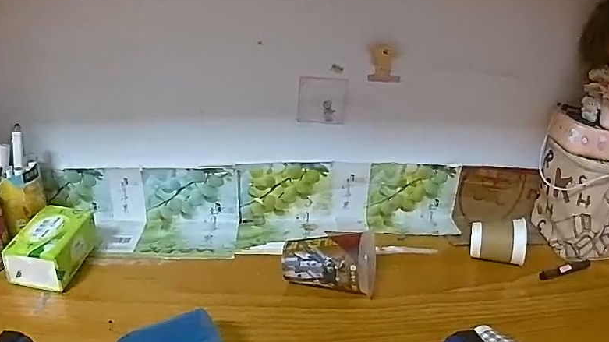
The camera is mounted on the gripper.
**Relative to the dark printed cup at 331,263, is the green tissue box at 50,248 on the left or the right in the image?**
Left

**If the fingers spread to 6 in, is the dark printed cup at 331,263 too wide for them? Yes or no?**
No

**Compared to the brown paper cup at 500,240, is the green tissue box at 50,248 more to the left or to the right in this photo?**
Left

